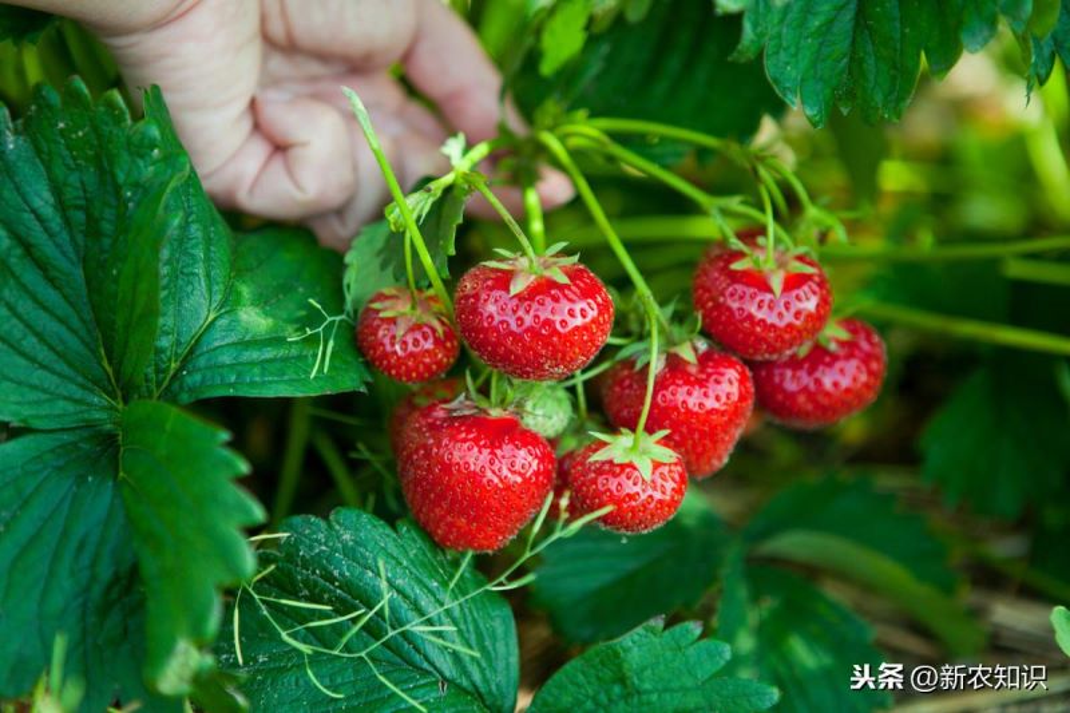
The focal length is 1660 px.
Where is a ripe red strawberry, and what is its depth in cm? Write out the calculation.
Pixel: (534, 316)
Endpoints: (455, 307), (611, 324)
Size in the image = √((611 - 455)² + (324 - 307)²) = 157 px
True size ≈ 3.0 cm
Distance = focal length × true size / size in the image = 1660 × 3.0 / 157 = 31.7 cm
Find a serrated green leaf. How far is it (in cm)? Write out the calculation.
Pixel: (356, 587)
Endpoints: (241, 601), (516, 652)
Size in the image = √((516 - 241)² + (652 - 601)²) = 280 px
True size ≈ 5.6 cm
Distance = focal length × true size / size in the image = 1660 × 5.6 / 280 = 33.2 cm
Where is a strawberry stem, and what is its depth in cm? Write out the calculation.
Pixel: (625, 262)
Endpoints: (545, 131), (641, 444)
Size in the image = √((641 - 545)² + (444 - 131)²) = 327 px
True size ≈ 6.8 cm
Distance = focal length × true size / size in the image = 1660 × 6.8 / 327 = 34.5 cm
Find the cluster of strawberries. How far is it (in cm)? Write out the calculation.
Pixel: (558, 340)
Endpoints: (393, 424), (883, 344)
Size in the image = √((883 - 393)² + (424 - 344)²) = 496 px
True size ≈ 9.9 cm
Distance = focal length × true size / size in the image = 1660 × 9.9 / 496 = 33.1 cm
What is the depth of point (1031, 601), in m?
0.481
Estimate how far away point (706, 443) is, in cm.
33.7
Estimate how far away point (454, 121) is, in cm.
42.3
